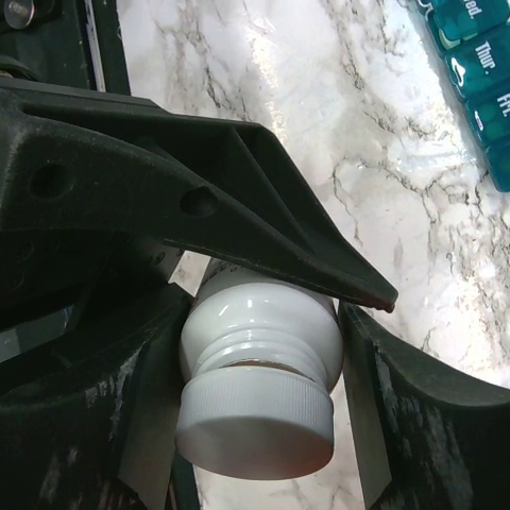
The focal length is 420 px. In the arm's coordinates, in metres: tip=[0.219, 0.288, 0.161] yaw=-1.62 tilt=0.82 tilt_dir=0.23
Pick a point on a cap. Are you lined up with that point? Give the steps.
Cap: pixel (253, 422)
Where the gripper would land, going straight down: (264, 312)
Gap right in the image ≈ 0.015 m, after correcting for the viewing angle (in raw pixels, the point is left of the landing spot)
Gap up in the image ≈ -0.013 m
Image right, in the arm's axes = (cos(yaw), sin(yaw)) = (cos(-1.62), sin(-1.62)) = (-0.049, -0.999)
Image up, in the arm's axes = (-sin(yaw), cos(yaw)) = (0.999, -0.049)
Move = gap right · image right + gap up · image up = 0.015 · (-0.049, -0.999) + (-0.013) · (0.999, -0.049) = (-0.014, -0.014) m
Goal = tip + move = (0.219, 0.288) + (-0.014, -0.014) = (0.205, 0.274) m
Length of the move = √((-0.014)² + (-0.014)²) = 0.01980 m
Lined up (within 0.02 m)? 0.01980 < 0.02, so yes
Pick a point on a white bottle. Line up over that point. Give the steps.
White bottle: pixel (260, 351)
Where the gripper would land, going straight down: (264, 312)
Gap right in the image ≈ 0.014 m
Gap up in the image ≈ 0.001 m
Image right, in the arm's axes = (cos(yaw), sin(yaw)) = (cos(-1.62), sin(-1.62)) = (-0.049, -0.999)
Image up, in the arm's axes = (-sin(yaw), cos(yaw)) = (0.999, -0.049)
Move = gap right · image right + gap up · image up = 0.014 · (-0.049, -0.999) + 0.001 · (0.999, -0.049) = (0.000, -0.014) m
Goal = tip + move = (0.219, 0.288) + (0.000, -0.014) = (0.219, 0.274) m
Length of the move = √(0.000² + (-0.014)²) = 0.014 m
Already lined up (within 0.02 m)? 0.014 < 0.02, so yes
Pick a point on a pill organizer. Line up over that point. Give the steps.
Pill organizer: pixel (482, 48)
Where the gripper would land, going straight down: (264, 312)
Gap right in the image ≈ 0.088 m
Gap up in the image ≈ 0.126 m
Image right, in the arm's axes = (cos(yaw), sin(yaw)) = (cos(-1.62), sin(-1.62)) = (-0.049, -0.999)
Image up, in the arm's axes = (-sin(yaw), cos(yaw)) = (0.999, -0.049)
Move = gap right · image right + gap up · image up = 0.088 · (-0.049, -0.999) + 0.126 · (0.999, -0.049) = (0.122, -0.094) m
Goal = tip + move = (0.219, 0.288) + (0.122, -0.094) = (0.341, 0.194) m
Length of the move = √(0.122² + (-0.094)²) = 0.154 m
Already lined up (within 0.02 m)? 0.154 ≥ 0.02, so no
